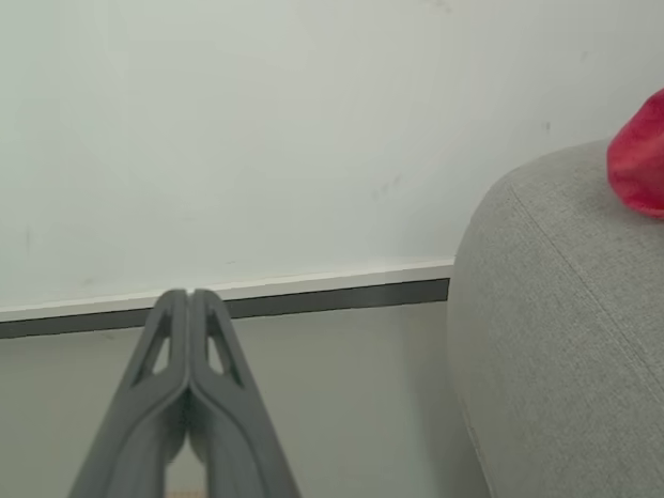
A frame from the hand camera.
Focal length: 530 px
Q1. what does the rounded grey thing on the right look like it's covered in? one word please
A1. fabric

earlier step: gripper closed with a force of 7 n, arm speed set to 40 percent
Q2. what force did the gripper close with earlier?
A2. it closed with a force of 7 n.

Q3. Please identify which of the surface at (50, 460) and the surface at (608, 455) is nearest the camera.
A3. It looks like the surface at (608, 455) is nearer.

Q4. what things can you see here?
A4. there's a grey padded piece of furniture, a red item on top of it, a pale wall with a dark strip along the bottom, the floor and the gripper's fingers.

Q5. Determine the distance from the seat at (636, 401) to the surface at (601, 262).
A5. That's roughly 0.097m.

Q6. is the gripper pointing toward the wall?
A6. yes, it is

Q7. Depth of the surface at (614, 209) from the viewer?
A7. Maybe 0.393m.

